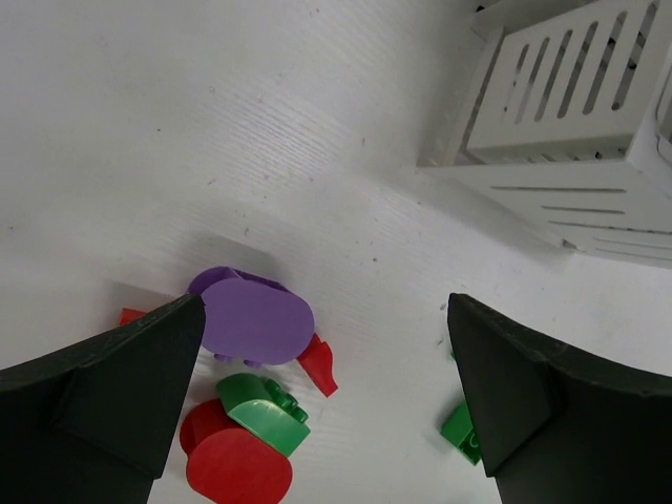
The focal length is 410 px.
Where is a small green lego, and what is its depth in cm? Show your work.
Position in the image: (253, 399)
Opposite edges: (223, 379), (305, 436)
Span in the image = sqrt((305 - 223)^2 + (436 - 379)^2) = 100 px
True span: about 5.5 cm
Depth = focal length * true span / span in the image = 410 * 5.5 / 100 = 22.6 cm
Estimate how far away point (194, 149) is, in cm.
20.5
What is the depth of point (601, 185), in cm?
18.7
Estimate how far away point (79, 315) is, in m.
0.195
